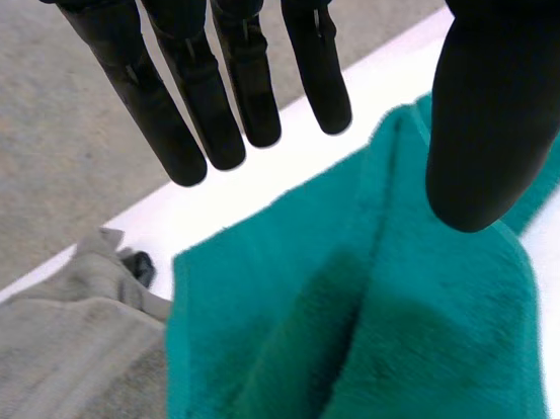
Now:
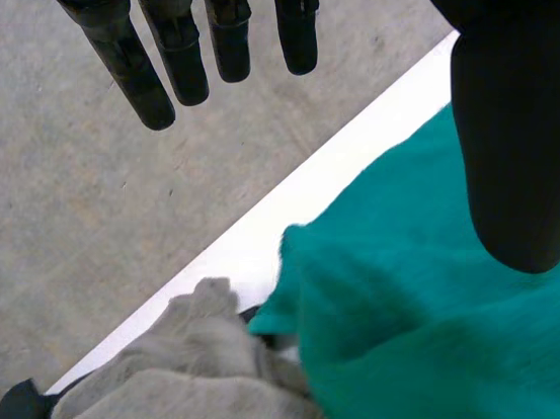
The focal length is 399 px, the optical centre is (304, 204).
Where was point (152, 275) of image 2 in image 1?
[59, 234]
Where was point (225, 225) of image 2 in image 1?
[140, 194]
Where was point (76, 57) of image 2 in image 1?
[2, 8]
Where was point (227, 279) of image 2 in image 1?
[121, 232]
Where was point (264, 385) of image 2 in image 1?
[122, 305]
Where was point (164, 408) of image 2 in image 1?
[30, 326]
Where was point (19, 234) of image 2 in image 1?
out of view
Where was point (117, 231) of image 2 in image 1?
[27, 185]
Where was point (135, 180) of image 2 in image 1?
[51, 138]
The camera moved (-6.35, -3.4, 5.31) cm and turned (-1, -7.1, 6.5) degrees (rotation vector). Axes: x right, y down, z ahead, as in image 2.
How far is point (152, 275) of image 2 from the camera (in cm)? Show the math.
Match in image 1: (59, 234)
Lens distortion: small
Without the rotation = (59, 234) rotated by (1, 7.1, -6.5) degrees = (127, 248)
Disparity in y = 248 - 275 = -27 px
Pixels from centre = 248 - 204 = 44 px
Depth = (focal length * move down - pixels from centre * move ahead) / disparity = (399 * (-3.4) - 44 * 5.31) / (-27) = (-1356.6 - 233.64) / (-27) = -1590.24 / (-27) = 58.9 cm
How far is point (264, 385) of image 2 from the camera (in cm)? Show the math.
Match in image 1: (122, 305)
Lens distortion: small
Without the rotation = (122, 305) rotated by (1, 7.1, -6.5) degrees = (191, 310)
Disparity in y = 310 - 385 = -75 px
Pixels from centre = 310 - 204 = 106 px
Depth = (focal length * move down - pixels from centre * move ahead) / disparity = (399 * (-3.4) - 106 * 5.31) / (-75) = (-1356.6 - 562.86) / (-75) = -1919.46 / (-75) = 25.6 cm
